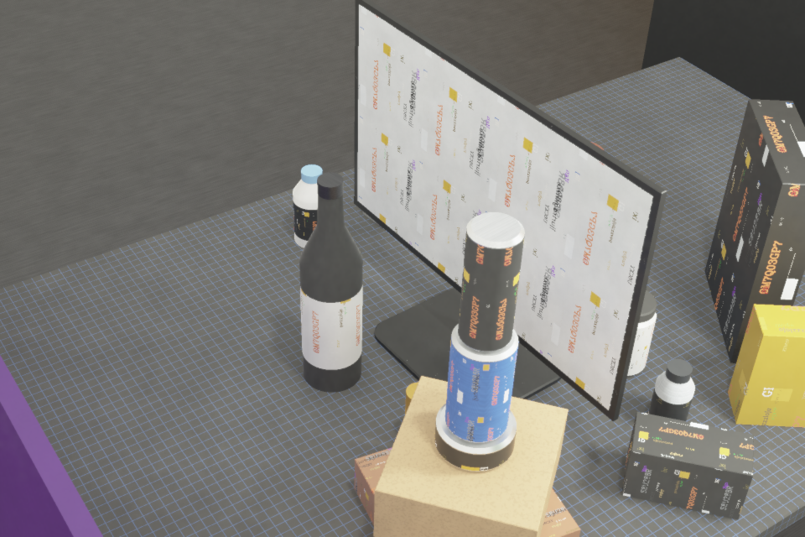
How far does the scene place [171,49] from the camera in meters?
3.52

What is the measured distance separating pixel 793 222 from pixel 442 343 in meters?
0.47

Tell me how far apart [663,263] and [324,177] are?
24.24 inches

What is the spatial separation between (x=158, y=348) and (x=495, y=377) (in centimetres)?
56.9

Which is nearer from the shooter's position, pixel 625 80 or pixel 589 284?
pixel 589 284

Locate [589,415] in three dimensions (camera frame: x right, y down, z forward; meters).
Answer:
(0.235, 0.185, 1.434)

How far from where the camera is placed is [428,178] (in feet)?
4.67

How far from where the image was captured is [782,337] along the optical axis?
4.384ft

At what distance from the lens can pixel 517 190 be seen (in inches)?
50.53

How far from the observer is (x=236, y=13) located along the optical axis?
3.72 metres

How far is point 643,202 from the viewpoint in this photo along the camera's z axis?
3.682 ft

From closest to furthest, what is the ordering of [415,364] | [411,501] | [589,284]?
[411,501], [589,284], [415,364]

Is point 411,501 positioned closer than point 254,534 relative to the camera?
Yes

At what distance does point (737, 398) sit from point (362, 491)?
0.49 m

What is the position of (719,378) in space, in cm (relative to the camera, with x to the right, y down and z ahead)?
(41.5, 14.4, 149.3)

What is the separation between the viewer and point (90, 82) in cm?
334.7

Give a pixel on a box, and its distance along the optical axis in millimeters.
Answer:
(760, 220), 1414 millimeters

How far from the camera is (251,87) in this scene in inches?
132.01
